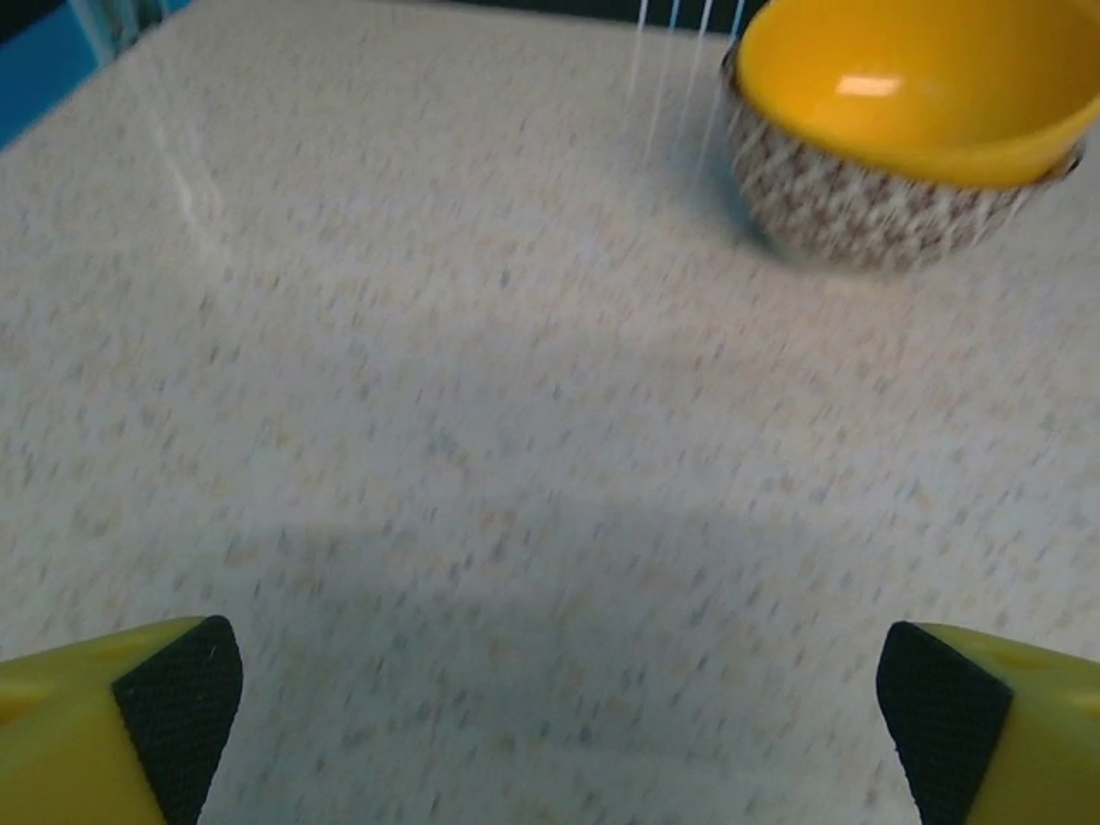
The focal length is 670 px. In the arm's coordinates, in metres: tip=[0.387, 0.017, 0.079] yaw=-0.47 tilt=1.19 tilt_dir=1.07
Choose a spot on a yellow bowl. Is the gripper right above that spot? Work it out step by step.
Yellow bowl: pixel (911, 129)
Where the gripper would land: (533, 775)
Gap right in the picture: about 0.134 m
Gap up in the picture: about 0.213 m
Picture right, in the arm's axes = (cos(yaw), sin(yaw)) = (cos(-0.47), sin(-0.47)) = (0.892, -0.453)
Picture up, in the arm's axes = (-sin(yaw), cos(yaw)) = (0.453, 0.892)
Move = gap right * picture right + gap up * picture up = 0.134 * (0.892, -0.453) + 0.213 * (0.453, 0.892) = (0.216, 0.129) m
Goal = tip + move = (0.387, 0.017) + (0.216, 0.129) = (0.603, 0.146) m
Distance to move = sqrt(0.216^2 + 0.129^2) = 0.252 m
Lined up (within 0.02 m)? 0.252 >= 0.02, so no
